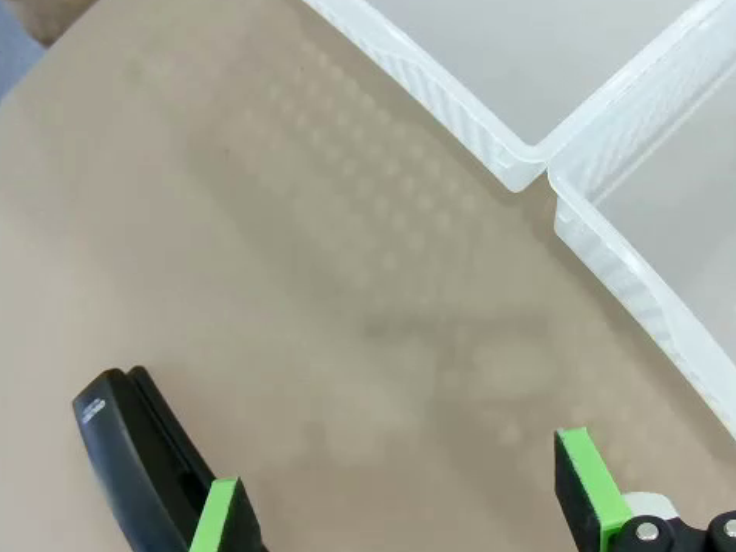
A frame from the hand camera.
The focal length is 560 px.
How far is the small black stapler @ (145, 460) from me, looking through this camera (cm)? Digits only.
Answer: 21.3
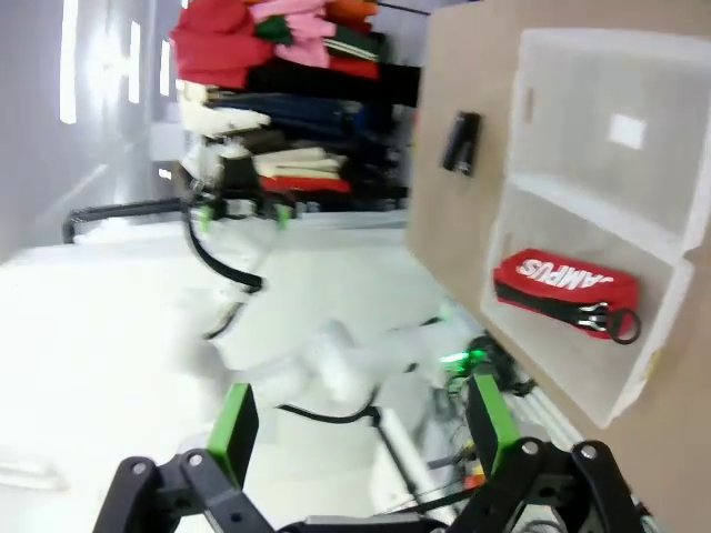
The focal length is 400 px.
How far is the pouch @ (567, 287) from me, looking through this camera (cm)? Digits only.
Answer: 46.0
